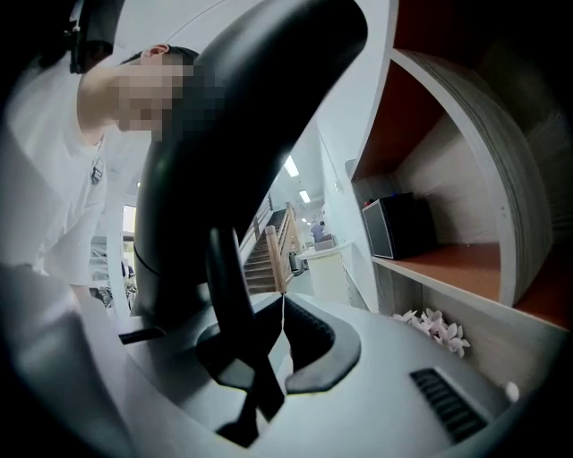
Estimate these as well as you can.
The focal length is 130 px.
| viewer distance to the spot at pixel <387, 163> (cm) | 25 |
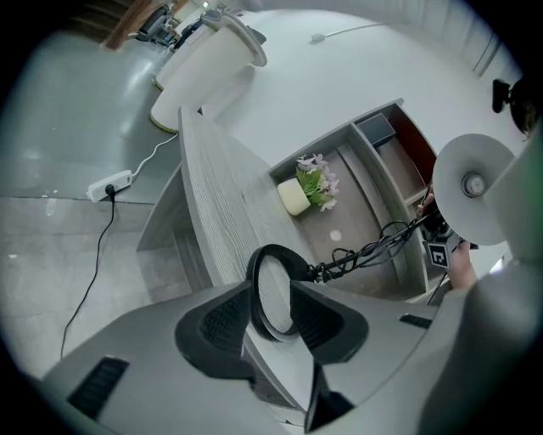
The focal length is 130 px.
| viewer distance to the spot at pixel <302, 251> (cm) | 37 |
